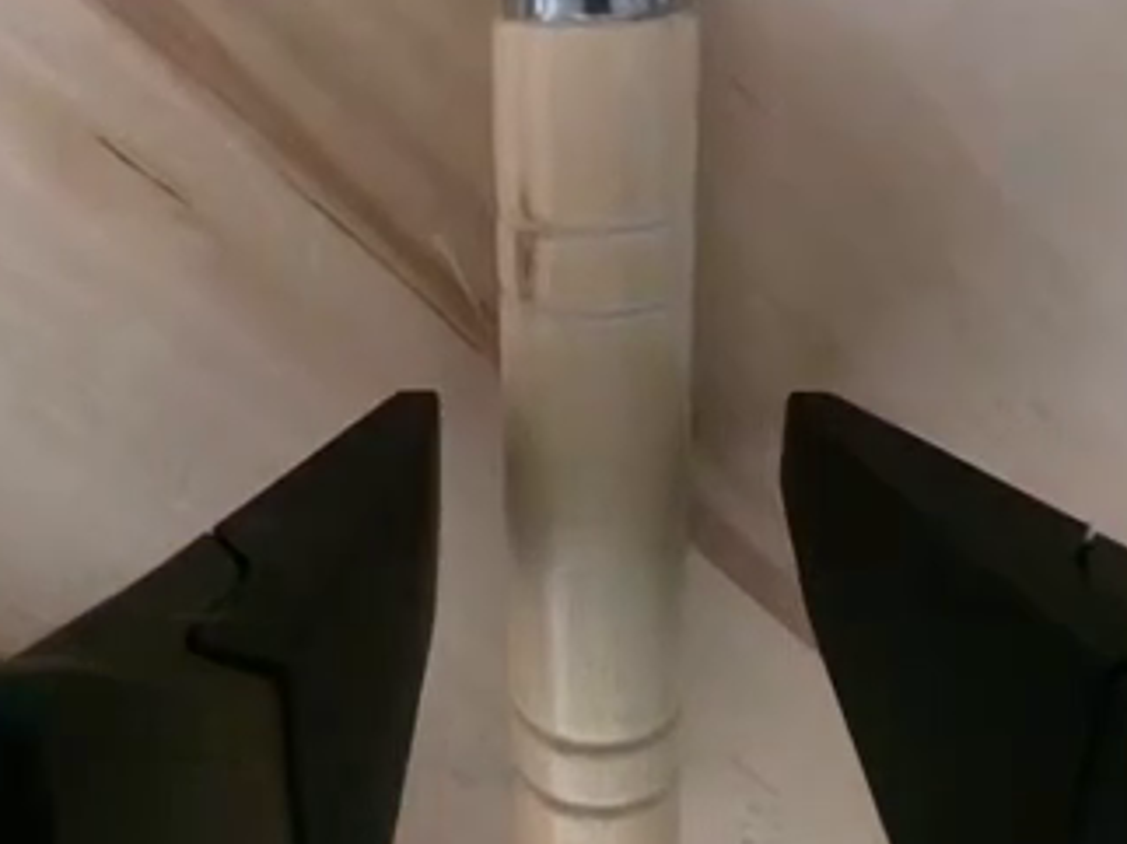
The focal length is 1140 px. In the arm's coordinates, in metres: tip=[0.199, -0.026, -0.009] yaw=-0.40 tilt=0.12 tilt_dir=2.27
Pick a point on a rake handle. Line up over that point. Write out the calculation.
Rake handle: at (586, 386)
Where the gripper would land: (621, 452)
Error right in the image ≈ -0.003 m
Error up in the image ≈ 0.011 m
Image right, in the arm's axes = (cos(yaw), sin(yaw)) = (cos(-0.40), sin(-0.40)) = (0.921, -0.389)
Image up, in the arm's axes = (-sin(yaw), cos(yaw)) = (0.389, 0.921)
Move = error right × image right + error up × image up = -0.003 × (0.921, -0.389) + 0.011 × (0.389, 0.921) = (0.002, 0.011) m
Target = tip + move = (0.199, -0.026) + (0.002, 0.011) = (0.201, -0.015) m
Length of the move = √(0.002² + 0.011²) = 0.011 m
Lined up to begin with (within 0.02 m)? 0.011 < 0.02, so yes
